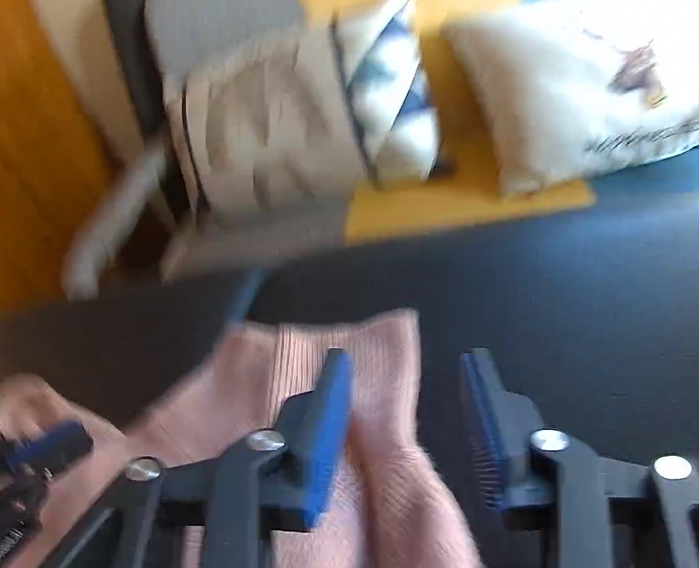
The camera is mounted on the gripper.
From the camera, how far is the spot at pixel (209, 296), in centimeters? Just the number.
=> 34.8
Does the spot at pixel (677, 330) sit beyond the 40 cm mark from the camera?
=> No.
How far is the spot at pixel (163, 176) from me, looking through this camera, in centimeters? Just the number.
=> 78.2
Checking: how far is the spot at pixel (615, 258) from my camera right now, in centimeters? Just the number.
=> 22.1
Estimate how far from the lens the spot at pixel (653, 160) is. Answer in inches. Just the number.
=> 18.9
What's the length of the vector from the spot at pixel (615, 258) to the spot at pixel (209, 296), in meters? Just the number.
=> 0.313
